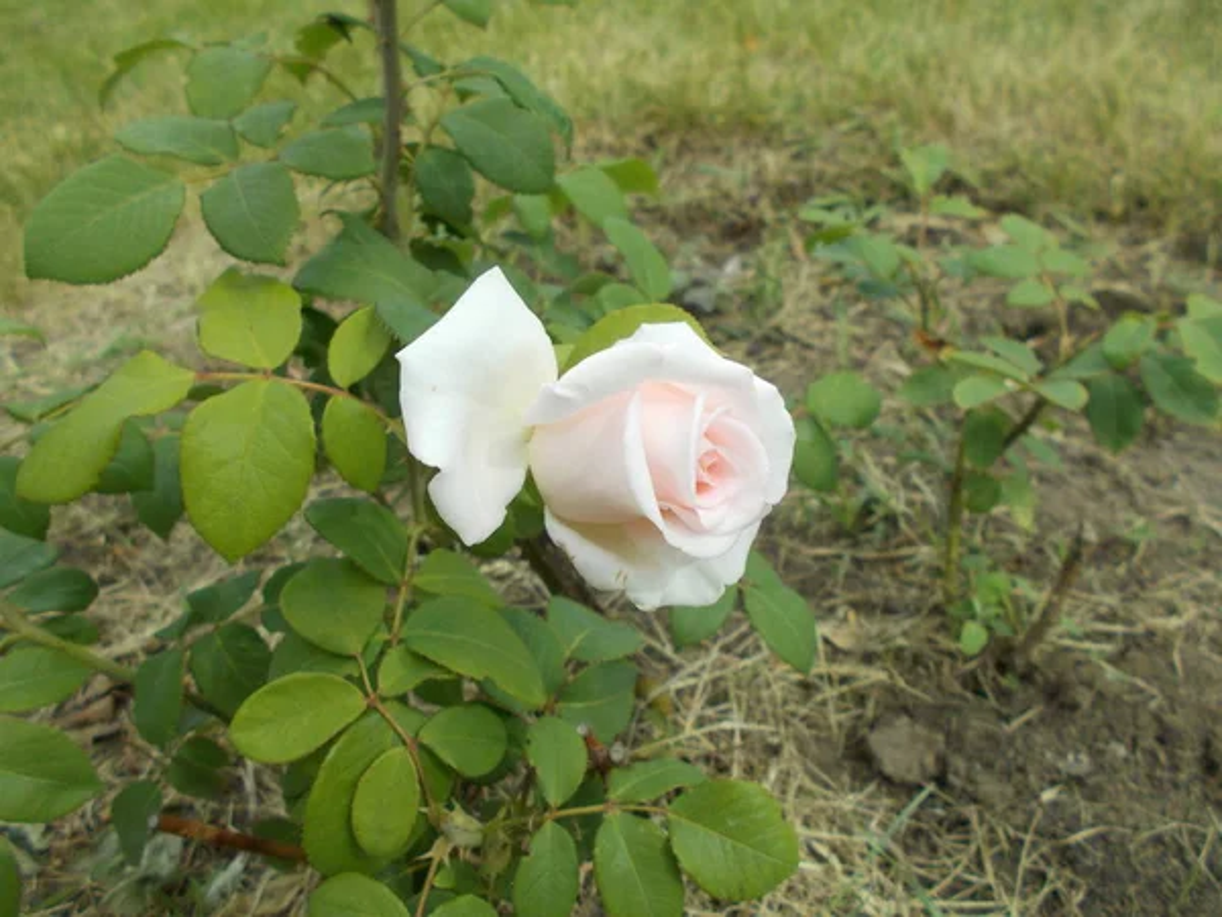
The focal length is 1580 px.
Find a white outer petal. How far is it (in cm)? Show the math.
Location: (475, 402)
Edge pixels: (463, 541), (491, 270)
Size in pixels = √((491 − 463)² + (541 − 270)²) = 272 px
Real size ≈ 7.7 cm
Distance = focal length × real size ÷ size in pixels = 1580 × 7.7 ÷ 272 = 44.7 cm
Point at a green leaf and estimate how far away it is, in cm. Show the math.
Location: (247, 465)
Edge pixels: (220, 555), (271, 382)
Size in pixels = √((271 − 220)² + (555 − 382)²) = 180 px
Real size ≈ 5.5 cm
Distance = focal length × real size ÷ size in pixels = 1580 × 5.5 ÷ 180 = 48.3 cm
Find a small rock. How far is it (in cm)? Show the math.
Location: (907, 750)
Edge pixels: (870, 730), (939, 769)
Size in pixels = √((939 − 870)² + (769 − 730)²) = 79 px
Real size ≈ 3.8 cm
Distance = focal length × real size ÷ size in pixels = 1580 × 3.8 ÷ 79 = 76.0 cm
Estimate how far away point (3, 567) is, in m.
0.58
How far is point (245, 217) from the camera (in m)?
0.53
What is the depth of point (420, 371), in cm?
43.6
